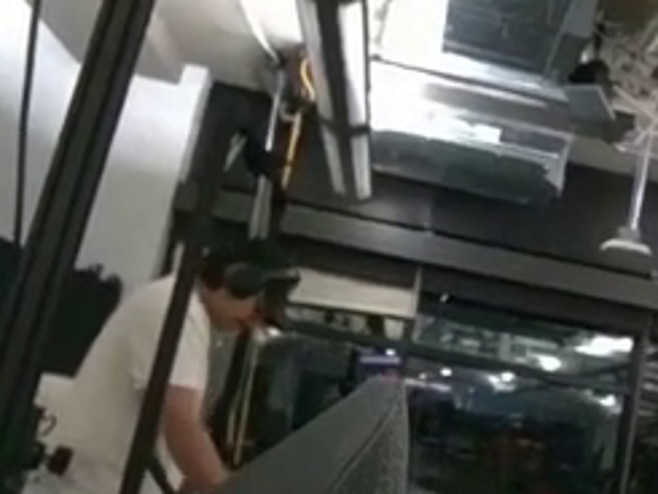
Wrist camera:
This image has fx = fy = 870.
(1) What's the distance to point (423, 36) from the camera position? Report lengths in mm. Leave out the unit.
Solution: 3821
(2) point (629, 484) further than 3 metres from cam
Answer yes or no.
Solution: yes
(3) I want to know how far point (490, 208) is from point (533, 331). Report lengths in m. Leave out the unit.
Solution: 0.766
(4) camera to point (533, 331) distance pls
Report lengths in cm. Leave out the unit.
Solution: 480.2
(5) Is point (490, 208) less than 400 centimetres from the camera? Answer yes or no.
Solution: no
